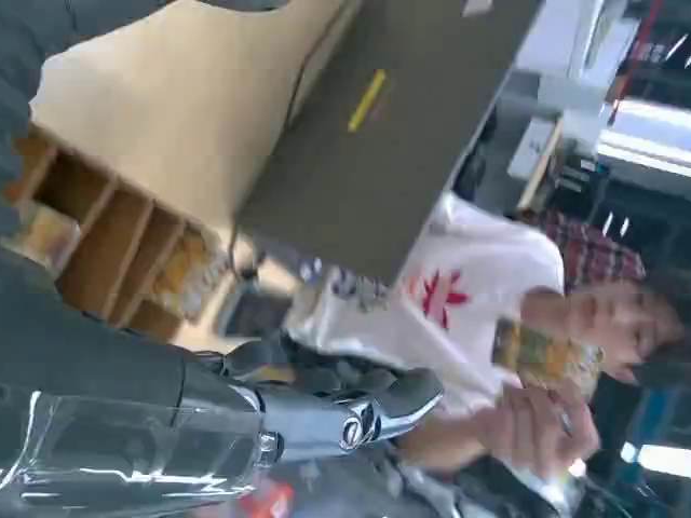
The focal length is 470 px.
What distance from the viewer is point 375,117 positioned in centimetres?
47.1

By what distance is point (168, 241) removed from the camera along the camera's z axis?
32.3 cm

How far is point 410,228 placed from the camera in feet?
1.257

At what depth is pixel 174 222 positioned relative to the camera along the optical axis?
32.8 cm

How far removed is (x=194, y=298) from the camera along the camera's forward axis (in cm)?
33.7

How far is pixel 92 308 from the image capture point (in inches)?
12.38

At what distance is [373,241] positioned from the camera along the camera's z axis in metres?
0.401

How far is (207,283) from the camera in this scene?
0.332m
